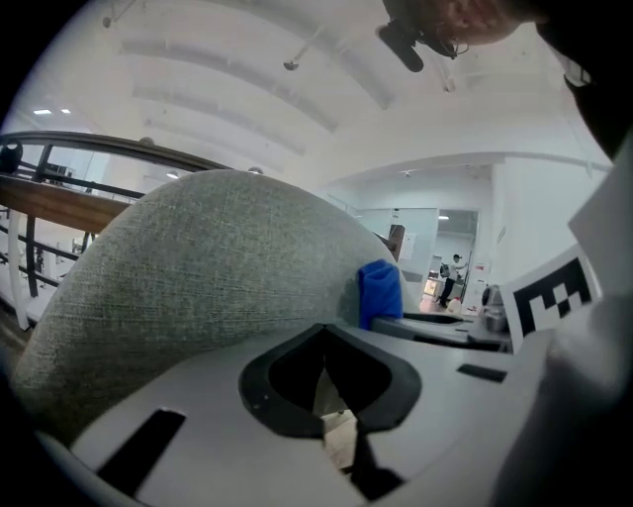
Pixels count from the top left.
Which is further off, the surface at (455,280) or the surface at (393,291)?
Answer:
the surface at (455,280)
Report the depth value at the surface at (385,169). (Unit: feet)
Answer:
6.7 feet
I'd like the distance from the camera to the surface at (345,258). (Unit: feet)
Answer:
0.5 feet
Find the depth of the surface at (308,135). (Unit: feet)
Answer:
11.0 feet
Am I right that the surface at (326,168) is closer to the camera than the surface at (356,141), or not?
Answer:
nope
